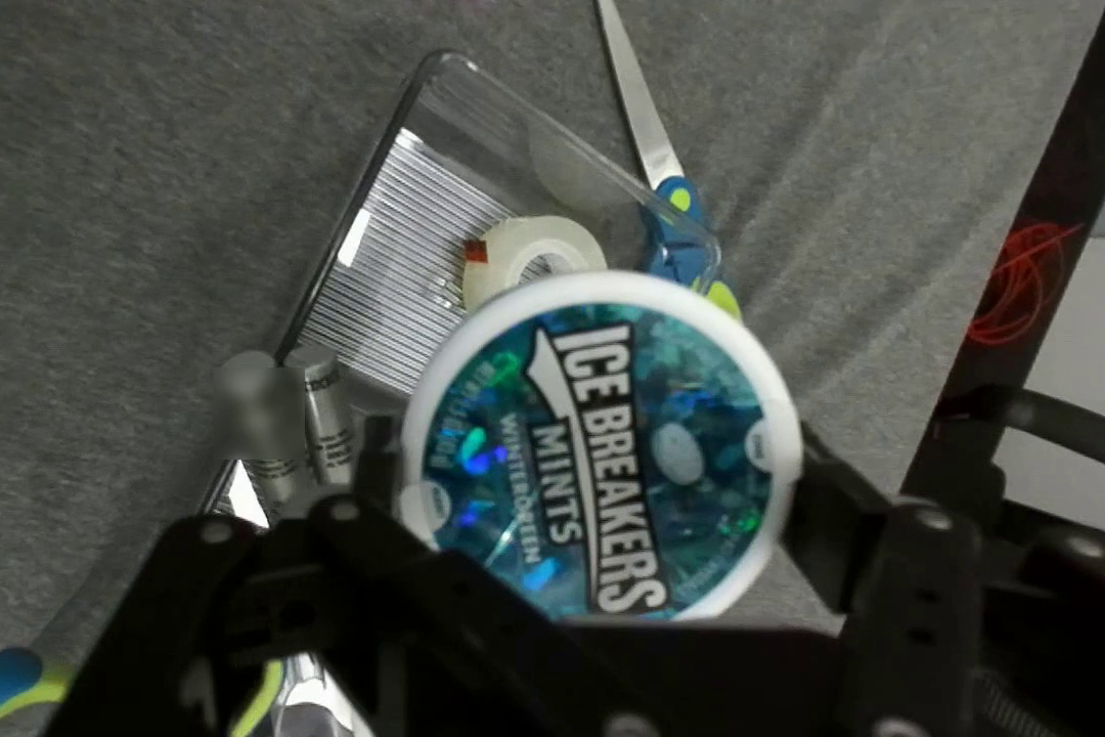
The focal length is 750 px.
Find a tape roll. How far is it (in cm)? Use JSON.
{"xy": [513, 251], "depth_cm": 26.8}
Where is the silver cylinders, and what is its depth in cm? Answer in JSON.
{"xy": [325, 409], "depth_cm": 19.9}
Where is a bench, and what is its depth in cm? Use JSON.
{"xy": [52, 256], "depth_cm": 23.4}
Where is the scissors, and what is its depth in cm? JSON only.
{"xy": [659, 154], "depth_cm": 31.3}
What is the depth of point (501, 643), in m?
0.08
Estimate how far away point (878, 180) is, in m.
0.38
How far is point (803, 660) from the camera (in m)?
0.09
